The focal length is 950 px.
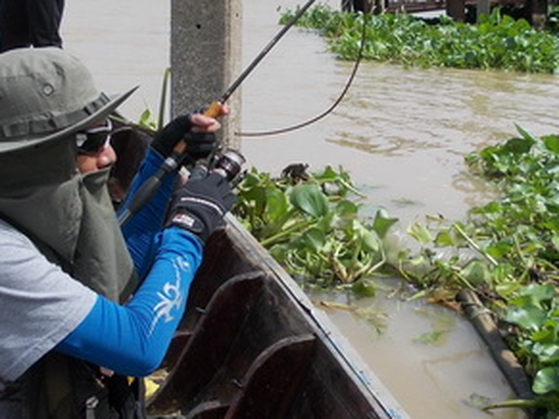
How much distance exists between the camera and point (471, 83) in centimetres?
1407

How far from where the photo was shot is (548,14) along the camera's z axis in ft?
77.7

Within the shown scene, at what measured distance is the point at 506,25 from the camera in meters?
17.3

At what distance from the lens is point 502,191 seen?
706 centimetres

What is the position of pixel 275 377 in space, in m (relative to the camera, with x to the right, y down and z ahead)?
(-0.01, 0.49, 2.79)

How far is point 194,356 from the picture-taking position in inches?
133

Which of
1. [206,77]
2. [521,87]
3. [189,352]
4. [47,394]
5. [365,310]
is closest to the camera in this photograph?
[47,394]

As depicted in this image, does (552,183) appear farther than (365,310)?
Yes

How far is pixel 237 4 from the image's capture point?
570 centimetres

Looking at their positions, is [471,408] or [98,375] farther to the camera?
[471,408]

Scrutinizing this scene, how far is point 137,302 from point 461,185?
224 inches

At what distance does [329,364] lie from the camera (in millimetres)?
2682

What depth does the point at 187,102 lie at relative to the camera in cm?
584

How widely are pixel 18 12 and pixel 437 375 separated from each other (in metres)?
3.31

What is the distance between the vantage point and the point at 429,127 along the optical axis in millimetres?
10108

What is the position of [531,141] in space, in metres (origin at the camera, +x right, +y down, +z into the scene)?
(1.93, -0.52, 7.18)

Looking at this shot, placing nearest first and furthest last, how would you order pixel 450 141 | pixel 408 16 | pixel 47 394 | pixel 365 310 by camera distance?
pixel 47 394, pixel 365 310, pixel 450 141, pixel 408 16

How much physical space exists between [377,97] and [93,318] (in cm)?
1090

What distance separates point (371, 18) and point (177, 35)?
1516 centimetres

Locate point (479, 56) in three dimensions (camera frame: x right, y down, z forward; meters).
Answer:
(3.42, -2.62, 16.01)

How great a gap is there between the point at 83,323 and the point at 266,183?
426 cm

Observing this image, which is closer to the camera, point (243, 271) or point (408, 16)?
point (243, 271)

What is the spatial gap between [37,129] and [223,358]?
5.77 feet
